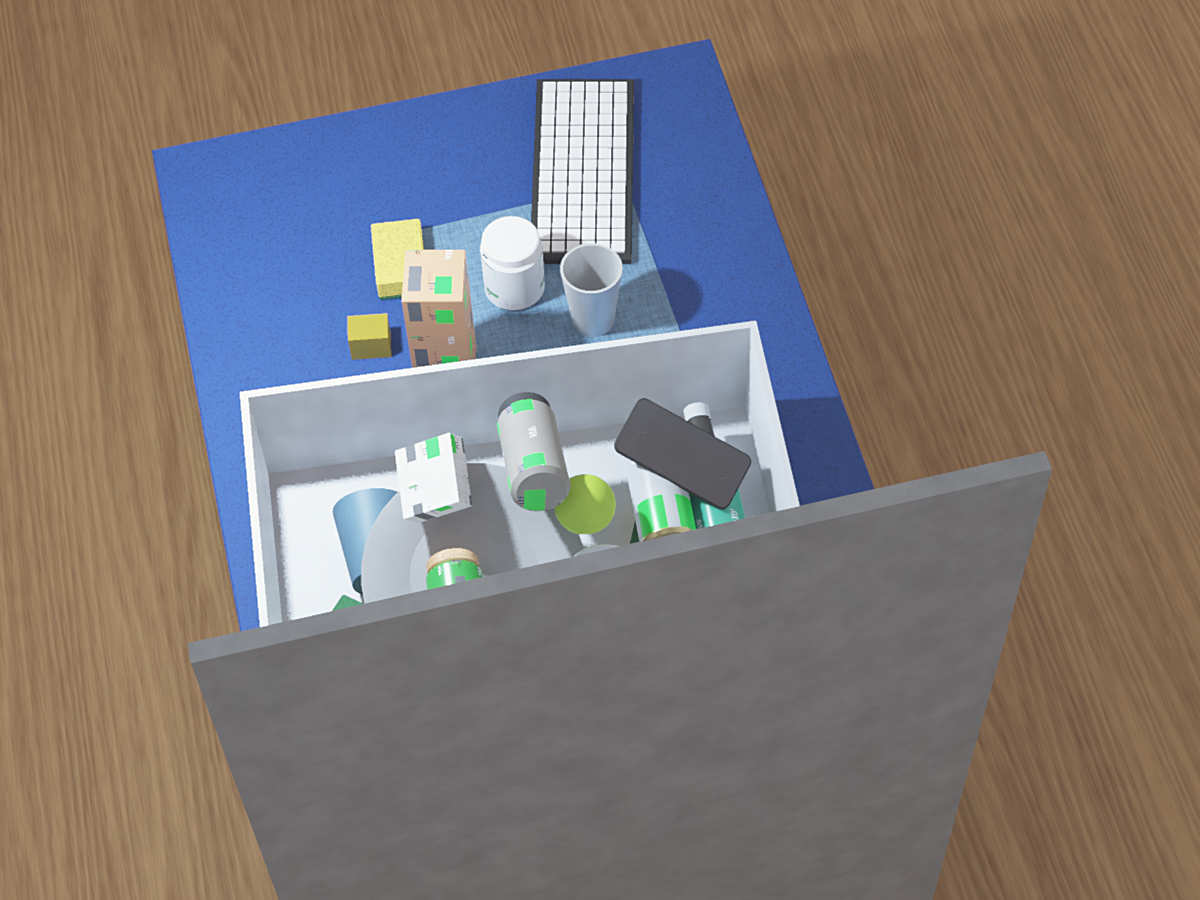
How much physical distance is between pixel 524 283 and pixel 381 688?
2.789ft

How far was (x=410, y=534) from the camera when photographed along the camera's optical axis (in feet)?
8.627

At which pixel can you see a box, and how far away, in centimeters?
[433,478], 258.4 centimeters

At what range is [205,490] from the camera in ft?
11.941

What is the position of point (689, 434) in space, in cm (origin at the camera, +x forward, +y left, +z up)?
(265.2, -10.3, 1.8)

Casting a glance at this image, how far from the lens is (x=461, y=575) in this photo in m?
2.558

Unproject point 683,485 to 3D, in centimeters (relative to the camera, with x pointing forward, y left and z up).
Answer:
(263.8, -9.5, -4.1)

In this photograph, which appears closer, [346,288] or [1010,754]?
[346,288]

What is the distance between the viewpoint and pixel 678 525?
261.3cm

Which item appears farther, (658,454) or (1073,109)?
(1073,109)

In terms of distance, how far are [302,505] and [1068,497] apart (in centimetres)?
137.8

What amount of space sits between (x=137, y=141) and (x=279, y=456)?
144.7 centimetres

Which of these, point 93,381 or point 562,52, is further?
point 562,52

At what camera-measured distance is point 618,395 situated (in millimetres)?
2753

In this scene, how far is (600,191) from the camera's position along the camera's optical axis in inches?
117.31

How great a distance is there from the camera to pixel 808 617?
2.218 meters

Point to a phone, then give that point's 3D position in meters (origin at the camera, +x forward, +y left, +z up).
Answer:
(682, 453), at (2.646, -0.095, -0.004)

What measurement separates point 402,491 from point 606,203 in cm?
56.6

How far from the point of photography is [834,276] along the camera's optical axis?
3.839 m
